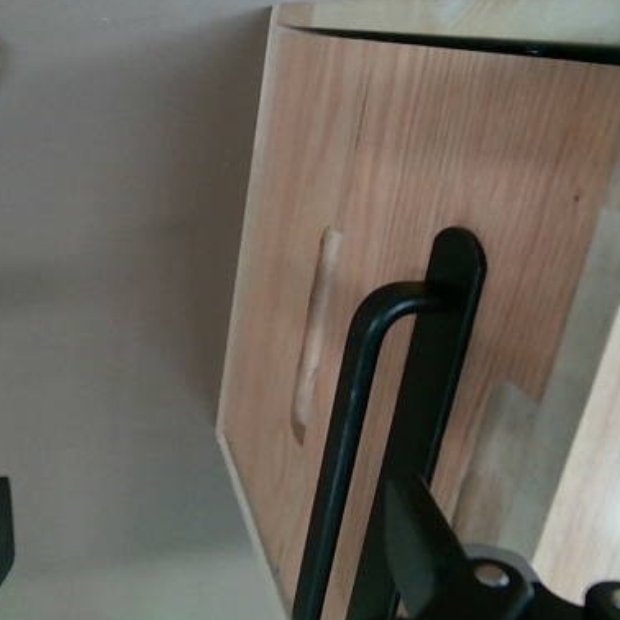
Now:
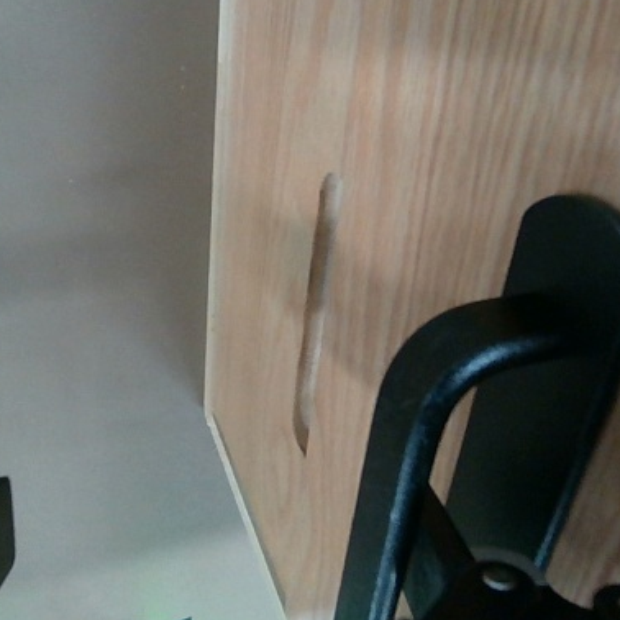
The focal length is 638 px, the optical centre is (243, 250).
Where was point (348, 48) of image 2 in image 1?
[344, 144]
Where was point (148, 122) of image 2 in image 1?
[197, 188]
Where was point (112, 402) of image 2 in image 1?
[142, 413]
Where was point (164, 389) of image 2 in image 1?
[186, 407]
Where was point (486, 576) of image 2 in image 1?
on the gripper
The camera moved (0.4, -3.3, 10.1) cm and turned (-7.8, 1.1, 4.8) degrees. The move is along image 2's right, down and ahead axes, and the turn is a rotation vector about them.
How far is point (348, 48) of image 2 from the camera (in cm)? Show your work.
Match in image 1: (344, 144)
Lens distortion: small
With the camera's turn undone = (344, 144) rotated by (7.8, -1.1, -4.8) degrees = (321, 45)
Parallax in x = 321 - 348 = -27 px
Pixels from centre = 321 - 243 = 78 px
Depth = (focal length * move right - pixels from centre * move ahead) / parallax = (638 * 0.4 - 78 * 10.1) / (-27) = (255.2 - 787.8) / (-27) = -532.6 / (-27) = 19.7 cm
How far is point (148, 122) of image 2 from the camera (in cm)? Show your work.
Match in image 1: (197, 188)
Lens distortion: small
With the camera's turn undone = (197, 188) rotated by (7.8, -1.1, -4.8) degrees = (175, 103)
Parallax in x = 175 - 148 = 27 px
Pixels from centre = 175 - 243 = -68 px
Depth = (focal length * move right - pixels from centre * move ahead) / parallax = (638 * 0.4 - (-68) * 10.1) / 27 = (255.2 - (-686.8)) / 27 = 942 / 27 = 34.9 cm
